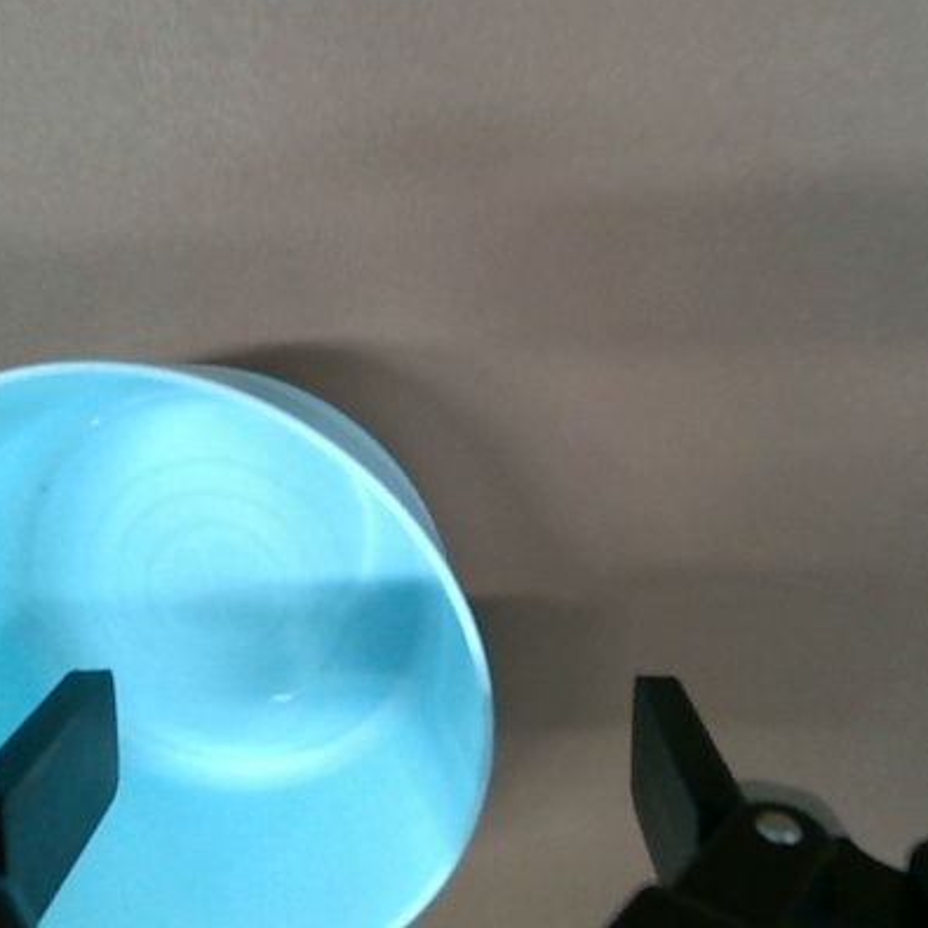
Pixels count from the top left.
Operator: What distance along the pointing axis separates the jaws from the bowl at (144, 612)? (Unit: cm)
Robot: 2.7 centimetres
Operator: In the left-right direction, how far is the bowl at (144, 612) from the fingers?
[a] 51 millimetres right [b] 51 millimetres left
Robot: b
